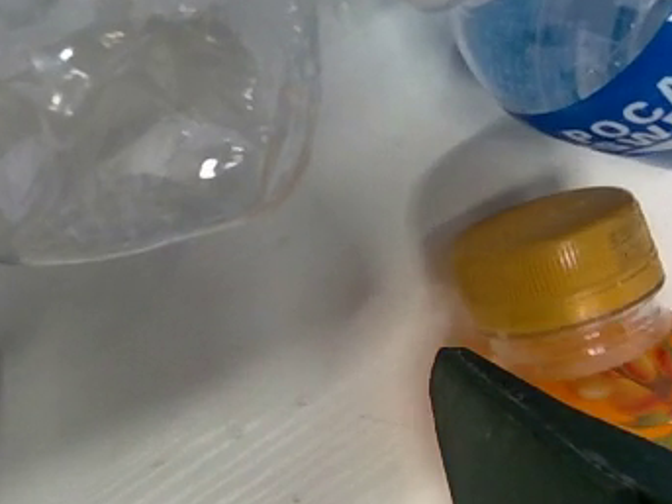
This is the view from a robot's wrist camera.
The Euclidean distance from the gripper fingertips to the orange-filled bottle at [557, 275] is 7 cm.
